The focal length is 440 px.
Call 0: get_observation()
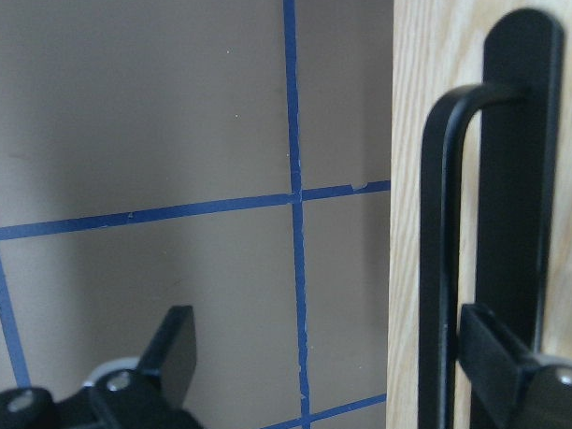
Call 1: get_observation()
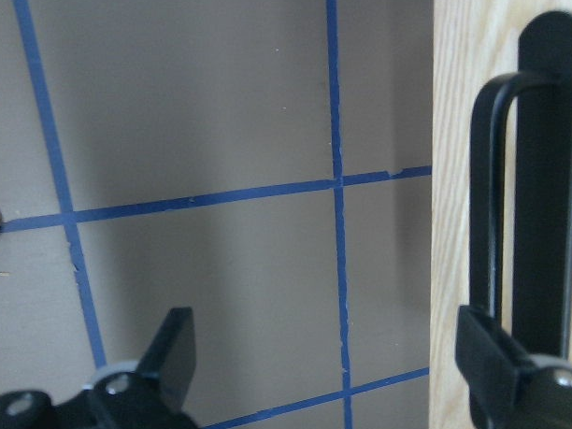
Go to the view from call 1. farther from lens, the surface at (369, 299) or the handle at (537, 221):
the surface at (369, 299)
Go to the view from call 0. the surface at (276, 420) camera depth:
444 millimeters
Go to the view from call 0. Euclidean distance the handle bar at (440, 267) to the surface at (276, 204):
254 millimeters
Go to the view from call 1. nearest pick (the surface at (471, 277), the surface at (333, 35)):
the surface at (471, 277)
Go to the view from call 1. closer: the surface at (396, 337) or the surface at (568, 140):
the surface at (568, 140)
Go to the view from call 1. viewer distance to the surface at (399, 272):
470 millimeters
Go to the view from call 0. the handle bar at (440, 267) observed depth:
138 millimeters
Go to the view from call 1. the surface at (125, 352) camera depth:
407 millimeters
